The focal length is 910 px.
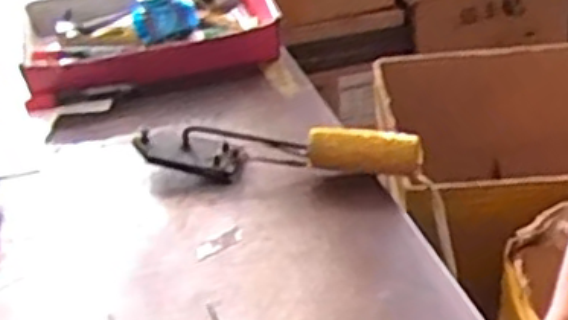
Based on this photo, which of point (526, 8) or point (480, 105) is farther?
point (526, 8)

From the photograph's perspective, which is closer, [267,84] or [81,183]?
[81,183]

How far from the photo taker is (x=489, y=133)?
5.251ft

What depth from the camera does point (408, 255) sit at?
2.489 feet

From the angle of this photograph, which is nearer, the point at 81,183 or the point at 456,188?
the point at 81,183

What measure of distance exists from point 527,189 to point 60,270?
708 mm

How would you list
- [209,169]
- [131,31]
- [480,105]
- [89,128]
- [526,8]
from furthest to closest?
[526,8] → [480,105] → [131,31] → [89,128] → [209,169]

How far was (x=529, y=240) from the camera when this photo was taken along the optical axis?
3.880 feet

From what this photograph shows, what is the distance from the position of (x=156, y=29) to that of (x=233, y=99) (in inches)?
8.90

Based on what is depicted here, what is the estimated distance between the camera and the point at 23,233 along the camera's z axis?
0.827 m

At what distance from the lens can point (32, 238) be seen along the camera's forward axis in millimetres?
819

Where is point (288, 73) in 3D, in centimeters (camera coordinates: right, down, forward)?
(0.5, -10.2, 107.5)

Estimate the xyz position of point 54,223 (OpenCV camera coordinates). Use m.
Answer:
(-0.213, 0.059, 0.835)

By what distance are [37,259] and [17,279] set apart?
3.3 cm

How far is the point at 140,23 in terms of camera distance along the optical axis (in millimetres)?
1195

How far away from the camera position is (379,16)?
8.292 feet

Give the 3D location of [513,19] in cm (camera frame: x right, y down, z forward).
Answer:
(65.5, -40.2, 262.1)

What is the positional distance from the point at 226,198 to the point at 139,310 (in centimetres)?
18.4

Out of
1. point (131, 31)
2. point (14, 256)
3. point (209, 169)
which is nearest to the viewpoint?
point (14, 256)

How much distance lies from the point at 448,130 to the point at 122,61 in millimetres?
694

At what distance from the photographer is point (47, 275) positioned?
75.9 centimetres

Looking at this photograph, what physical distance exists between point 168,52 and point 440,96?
0.637 meters

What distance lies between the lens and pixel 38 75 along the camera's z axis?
1028 mm
